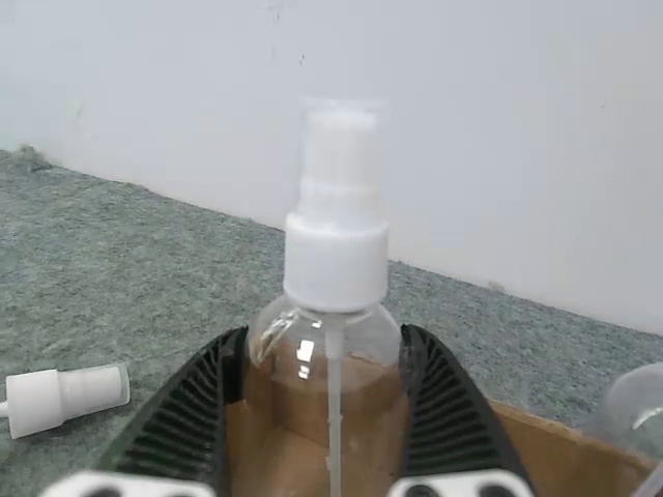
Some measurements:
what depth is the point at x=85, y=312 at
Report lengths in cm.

Around 25.1 cm

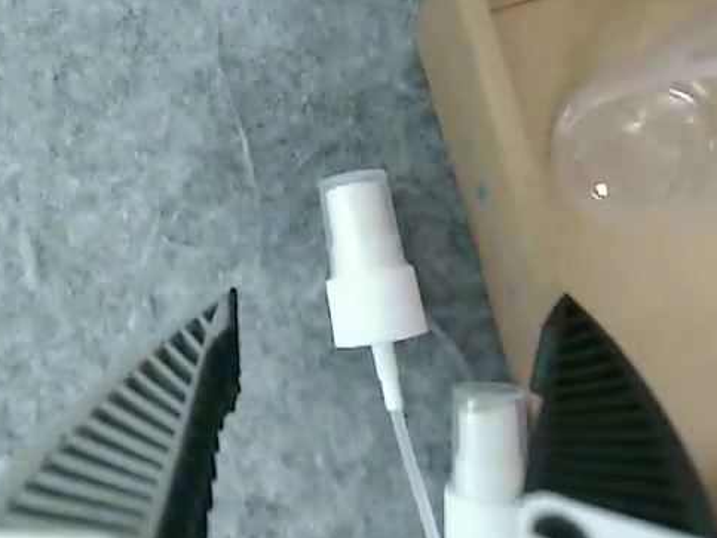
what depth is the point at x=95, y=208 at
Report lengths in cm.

Around 21.0 cm

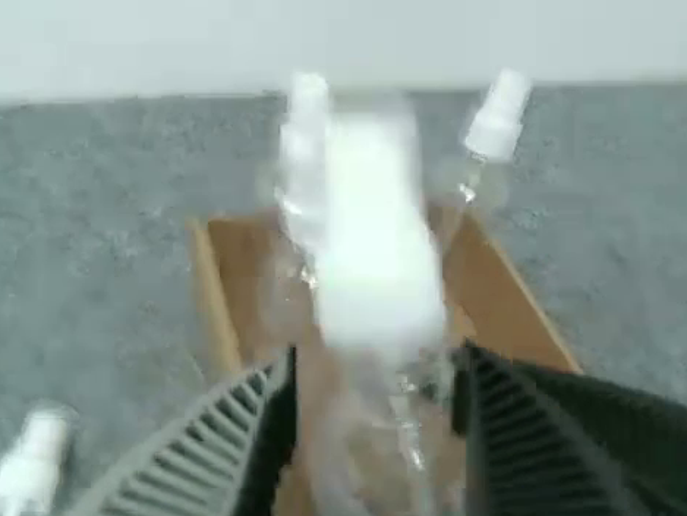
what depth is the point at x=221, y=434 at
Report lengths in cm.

Around 10.1 cm

